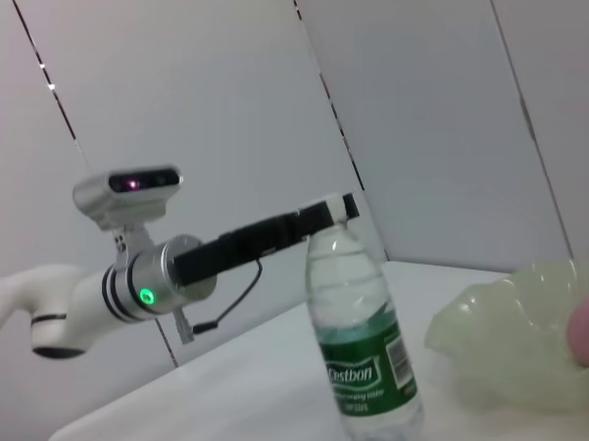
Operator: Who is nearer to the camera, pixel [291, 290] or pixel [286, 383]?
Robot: It's pixel [286, 383].
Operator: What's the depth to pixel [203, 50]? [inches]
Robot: It's about 36.5 inches away.
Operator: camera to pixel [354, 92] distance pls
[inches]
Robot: 36.6 inches, roughly.
